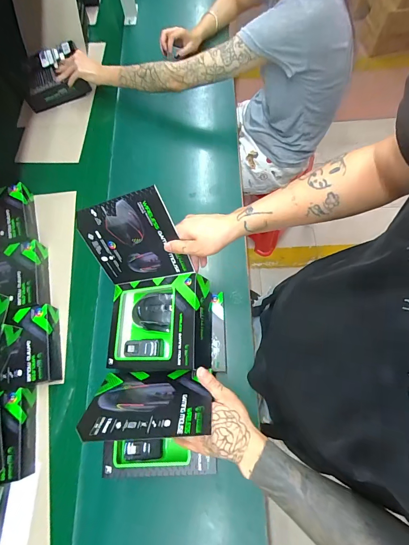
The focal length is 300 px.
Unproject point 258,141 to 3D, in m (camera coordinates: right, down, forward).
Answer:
(0.171, -0.415, 0.942)

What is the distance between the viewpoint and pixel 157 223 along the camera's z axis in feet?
1.544

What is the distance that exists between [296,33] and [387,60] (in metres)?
1.656

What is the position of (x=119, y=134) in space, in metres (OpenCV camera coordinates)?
(-0.230, -0.373, 0.801)

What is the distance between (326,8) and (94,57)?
705 millimetres

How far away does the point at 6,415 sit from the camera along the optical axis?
0.549m

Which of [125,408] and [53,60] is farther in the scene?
[53,60]

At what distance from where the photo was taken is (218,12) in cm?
90.9

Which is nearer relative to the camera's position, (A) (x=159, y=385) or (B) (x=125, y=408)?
(B) (x=125, y=408)

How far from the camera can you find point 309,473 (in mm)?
371

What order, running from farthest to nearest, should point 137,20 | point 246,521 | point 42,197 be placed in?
point 137,20 > point 42,197 > point 246,521

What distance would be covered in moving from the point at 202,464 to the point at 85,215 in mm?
441

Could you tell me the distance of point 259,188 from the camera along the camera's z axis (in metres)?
1.055

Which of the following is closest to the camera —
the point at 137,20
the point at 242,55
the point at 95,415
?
the point at 95,415

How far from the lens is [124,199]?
1.510ft

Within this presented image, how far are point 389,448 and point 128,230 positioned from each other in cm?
42.7

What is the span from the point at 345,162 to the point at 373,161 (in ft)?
0.107

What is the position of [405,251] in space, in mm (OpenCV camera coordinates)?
(153, -16, 227)

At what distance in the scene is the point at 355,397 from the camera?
26.3 cm

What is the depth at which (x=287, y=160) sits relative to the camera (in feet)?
3.121

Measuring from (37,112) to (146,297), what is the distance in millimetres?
687

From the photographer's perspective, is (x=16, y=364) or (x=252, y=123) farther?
(x=252, y=123)

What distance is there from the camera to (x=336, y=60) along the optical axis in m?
0.715
